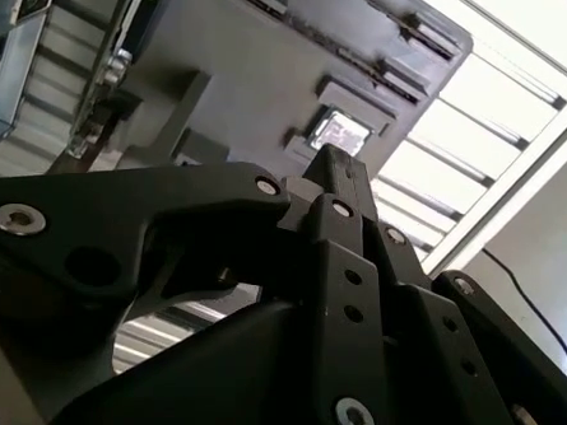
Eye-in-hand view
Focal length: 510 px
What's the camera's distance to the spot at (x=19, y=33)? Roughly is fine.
0.34 m
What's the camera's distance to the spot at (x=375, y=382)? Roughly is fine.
0.07 m
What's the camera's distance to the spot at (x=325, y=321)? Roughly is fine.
0.08 m
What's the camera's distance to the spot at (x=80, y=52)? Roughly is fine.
0.35 m
